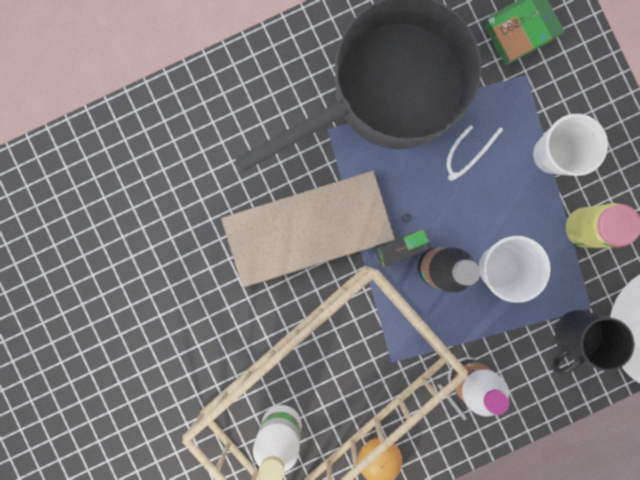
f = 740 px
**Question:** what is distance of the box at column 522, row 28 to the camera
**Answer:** 109.4 cm.

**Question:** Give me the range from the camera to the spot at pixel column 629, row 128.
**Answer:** 112.1 cm.

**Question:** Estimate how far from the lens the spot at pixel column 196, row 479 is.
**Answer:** 111.8 cm.

